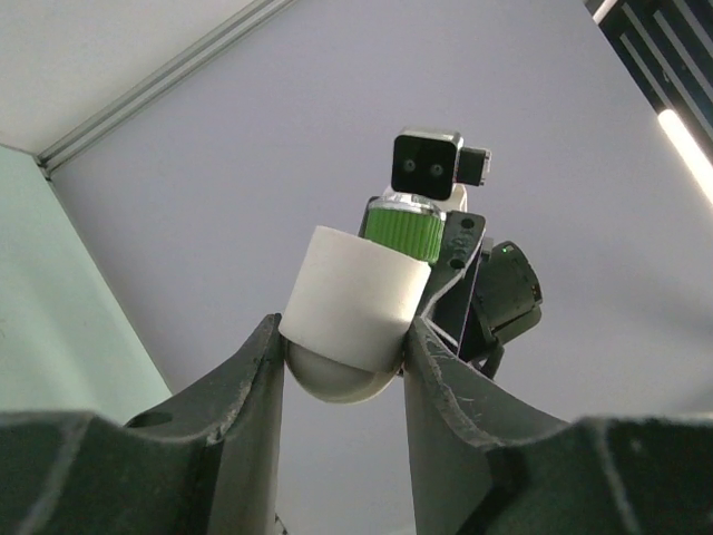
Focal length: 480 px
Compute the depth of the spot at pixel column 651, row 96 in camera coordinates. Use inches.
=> 99.7
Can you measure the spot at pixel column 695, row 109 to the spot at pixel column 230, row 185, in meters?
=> 2.459
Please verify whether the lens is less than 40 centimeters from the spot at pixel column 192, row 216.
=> No.
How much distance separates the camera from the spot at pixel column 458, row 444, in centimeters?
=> 6.8
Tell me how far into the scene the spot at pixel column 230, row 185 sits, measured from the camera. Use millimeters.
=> 869
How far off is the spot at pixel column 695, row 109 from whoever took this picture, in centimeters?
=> 231.6
